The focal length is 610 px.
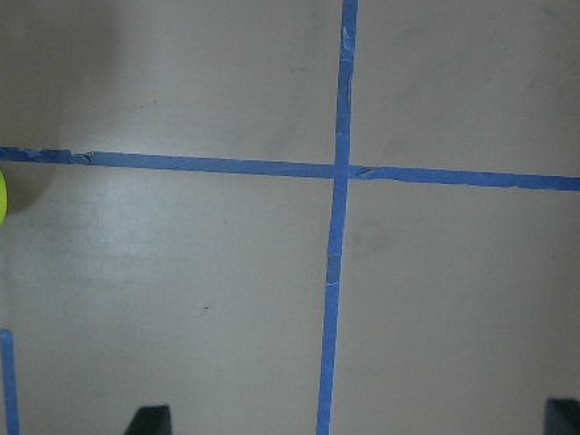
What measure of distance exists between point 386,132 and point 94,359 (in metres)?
0.278

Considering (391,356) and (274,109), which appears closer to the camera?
(274,109)

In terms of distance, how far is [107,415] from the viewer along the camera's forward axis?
1.601 feet

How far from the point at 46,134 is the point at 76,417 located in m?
0.223

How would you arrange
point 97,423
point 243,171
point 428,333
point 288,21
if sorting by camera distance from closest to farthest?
1. point 288,21
2. point 243,171
3. point 428,333
4. point 97,423

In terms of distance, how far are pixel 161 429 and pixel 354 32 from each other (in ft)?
1.038

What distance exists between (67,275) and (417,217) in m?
0.258

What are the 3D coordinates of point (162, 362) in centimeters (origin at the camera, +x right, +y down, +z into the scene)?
(-9.7, 11.0, 47.2)

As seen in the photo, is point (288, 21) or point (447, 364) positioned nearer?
point (288, 21)

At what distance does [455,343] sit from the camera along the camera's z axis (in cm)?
45.5

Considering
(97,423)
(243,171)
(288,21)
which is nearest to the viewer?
(288,21)

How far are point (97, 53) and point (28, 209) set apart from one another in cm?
12.4

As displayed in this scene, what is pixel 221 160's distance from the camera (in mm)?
425

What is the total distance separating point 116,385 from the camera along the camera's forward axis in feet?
1.575

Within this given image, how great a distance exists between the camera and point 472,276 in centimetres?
44.0

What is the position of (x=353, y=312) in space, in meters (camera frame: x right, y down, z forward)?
(0.047, 0.070, 0.452)

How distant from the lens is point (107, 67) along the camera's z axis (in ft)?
1.350

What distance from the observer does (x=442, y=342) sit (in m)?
0.455

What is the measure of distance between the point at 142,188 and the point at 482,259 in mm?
246

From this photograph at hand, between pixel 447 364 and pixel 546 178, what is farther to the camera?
pixel 447 364

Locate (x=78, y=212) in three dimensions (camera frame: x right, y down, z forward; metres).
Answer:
(-0.151, -0.004, 0.441)

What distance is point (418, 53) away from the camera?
1.304 feet

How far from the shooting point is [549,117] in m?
0.405
